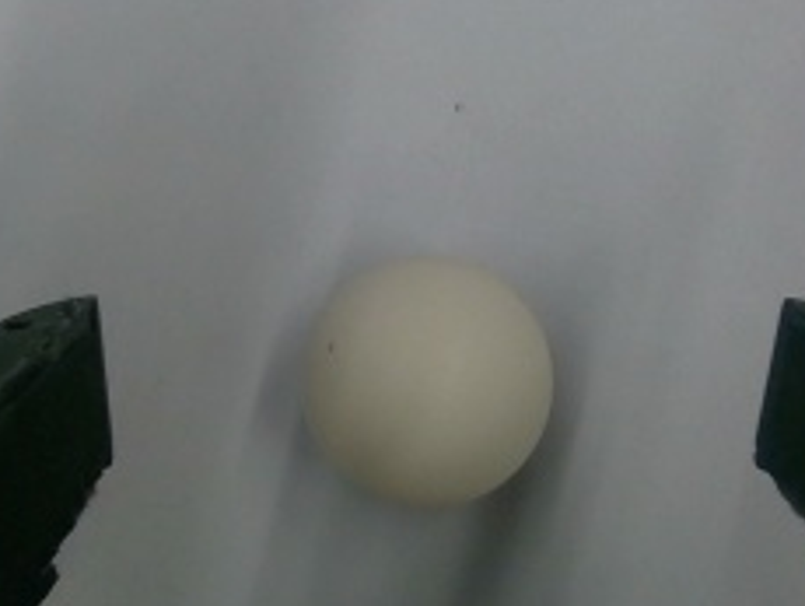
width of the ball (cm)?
3.7 centimetres
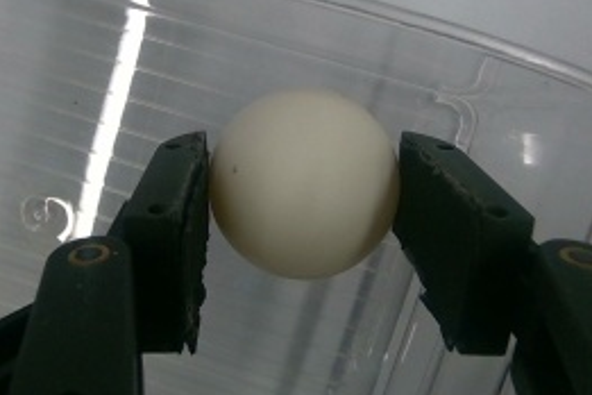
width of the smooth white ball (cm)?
3.6 centimetres
